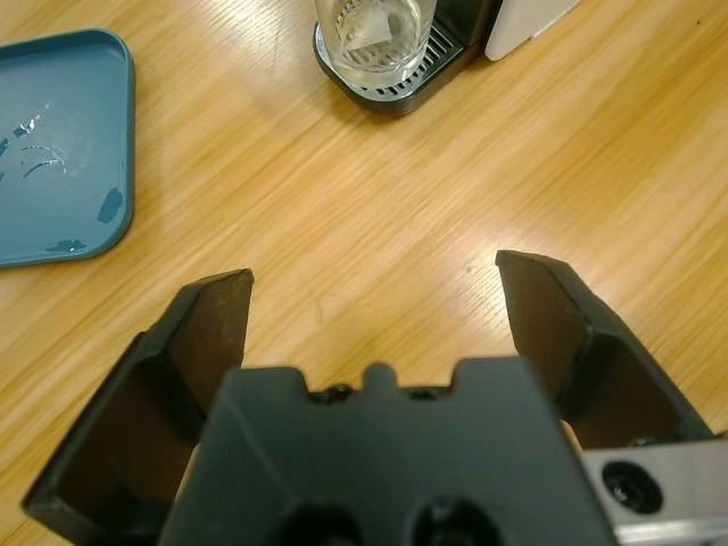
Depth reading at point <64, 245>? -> 22.5 centimeters
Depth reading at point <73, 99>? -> 23.7 centimeters
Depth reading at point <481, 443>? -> 4.6 centimeters
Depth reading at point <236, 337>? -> 10.9 centimeters
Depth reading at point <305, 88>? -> 24.0 centimeters
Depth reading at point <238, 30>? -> 24.5 centimeters
